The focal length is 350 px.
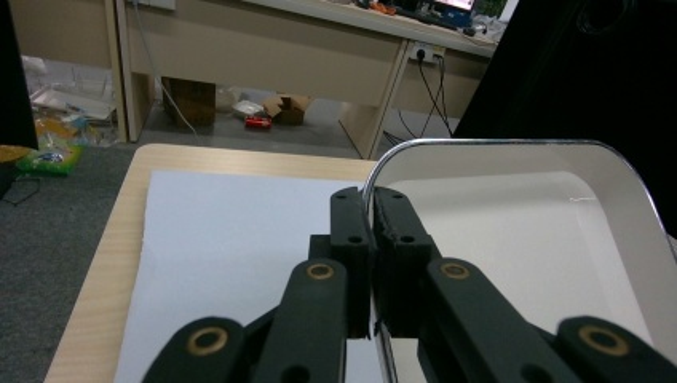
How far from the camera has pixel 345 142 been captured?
83.73 inches

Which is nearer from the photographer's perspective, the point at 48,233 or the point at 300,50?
the point at 48,233

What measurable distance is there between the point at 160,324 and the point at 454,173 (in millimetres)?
214

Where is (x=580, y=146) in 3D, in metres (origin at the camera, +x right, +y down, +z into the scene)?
(0.131, -0.025, 0.186)

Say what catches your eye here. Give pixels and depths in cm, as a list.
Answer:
- plate [527,240]: 18.4 cm

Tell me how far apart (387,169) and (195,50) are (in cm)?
153.1

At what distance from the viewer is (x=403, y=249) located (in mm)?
78

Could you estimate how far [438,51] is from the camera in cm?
166.2

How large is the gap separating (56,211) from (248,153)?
107.5 cm

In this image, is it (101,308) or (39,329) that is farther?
(39,329)

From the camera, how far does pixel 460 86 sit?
5.947 ft

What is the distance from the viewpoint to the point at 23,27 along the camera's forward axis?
1.25 meters

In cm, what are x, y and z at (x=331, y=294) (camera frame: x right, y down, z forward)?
(-0.1, 1.9, 6.4)

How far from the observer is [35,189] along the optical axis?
1.22m

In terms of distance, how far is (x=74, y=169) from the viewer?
1345 mm

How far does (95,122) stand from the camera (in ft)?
5.13

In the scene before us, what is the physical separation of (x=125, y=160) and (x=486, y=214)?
1628 mm

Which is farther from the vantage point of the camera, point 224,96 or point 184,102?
point 224,96
